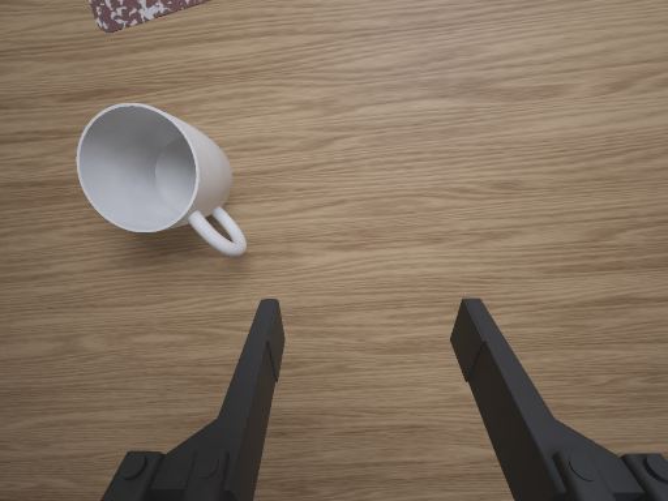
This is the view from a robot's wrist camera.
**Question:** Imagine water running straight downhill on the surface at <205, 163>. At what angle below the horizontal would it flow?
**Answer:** 89°.

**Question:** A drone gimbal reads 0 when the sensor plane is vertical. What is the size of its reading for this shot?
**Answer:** 79°.

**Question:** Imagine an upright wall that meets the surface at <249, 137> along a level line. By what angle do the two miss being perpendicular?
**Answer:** 0°.

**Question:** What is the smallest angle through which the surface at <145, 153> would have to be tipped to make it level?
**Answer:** 82°.

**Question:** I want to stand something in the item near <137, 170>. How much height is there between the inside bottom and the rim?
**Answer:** 6.8 cm.

